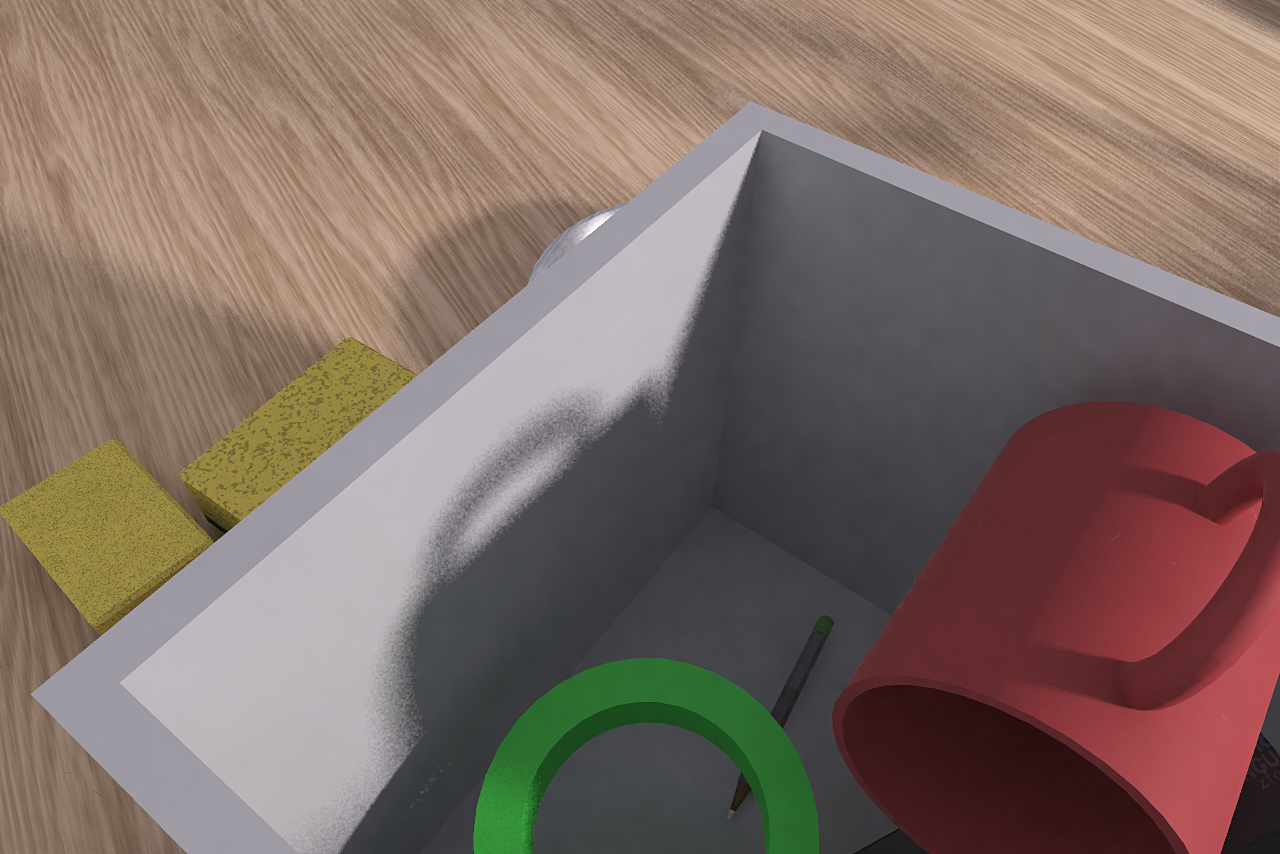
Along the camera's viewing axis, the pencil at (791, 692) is 405 mm out.
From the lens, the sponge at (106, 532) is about 422 mm away.
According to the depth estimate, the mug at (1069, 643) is 201 mm from the camera.
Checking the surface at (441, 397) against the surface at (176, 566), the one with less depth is the surface at (441, 397).
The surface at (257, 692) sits 224 mm from the camera.
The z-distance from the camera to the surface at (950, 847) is 252 mm.
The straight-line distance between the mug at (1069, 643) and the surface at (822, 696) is 222 mm.
